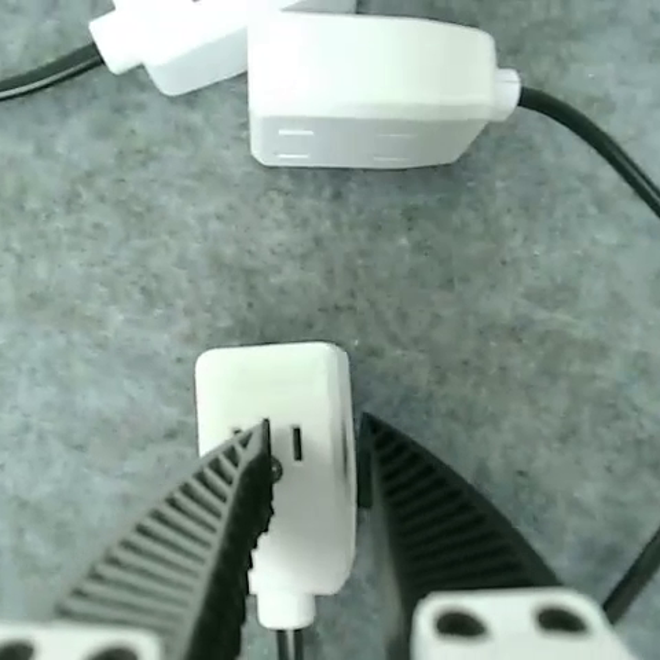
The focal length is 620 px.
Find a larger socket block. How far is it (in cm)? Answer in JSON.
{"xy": [370, 91], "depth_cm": 11.9}
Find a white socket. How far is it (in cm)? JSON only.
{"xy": [274, 393], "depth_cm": 12.2}
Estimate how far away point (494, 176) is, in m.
0.15
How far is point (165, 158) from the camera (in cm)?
14.4
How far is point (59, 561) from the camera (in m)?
0.14
